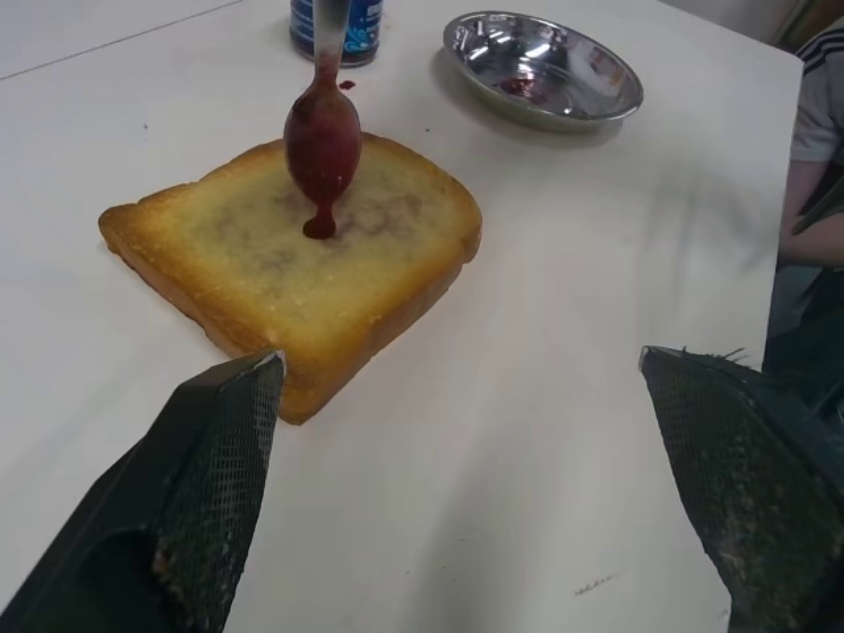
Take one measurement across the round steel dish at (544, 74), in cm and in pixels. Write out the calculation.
True span ~ 13.8 cm
Endpoints: (443, 37), (637, 108)
Span in pixels = sqrt((637 - 443)**2 + (108 - 37)**2) = 207 px
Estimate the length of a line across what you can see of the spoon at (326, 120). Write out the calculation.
True span ~ 2.5 cm
Endpoints: (286, 120), (359, 120)
Span in pixels = 359 - 286 = 73 px
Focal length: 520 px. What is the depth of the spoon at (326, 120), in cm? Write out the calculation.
Depth = focal length * true span / span in pixels = 520 * 2.5 / 73 = 17.8 cm
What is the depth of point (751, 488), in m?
0.069
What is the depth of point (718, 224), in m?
0.315
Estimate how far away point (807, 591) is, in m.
0.061
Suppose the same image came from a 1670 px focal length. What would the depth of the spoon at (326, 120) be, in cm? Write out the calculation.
Depth = focal length * true span / span in pixels = 1670 * 2.5 / 73 = 57.2 cm
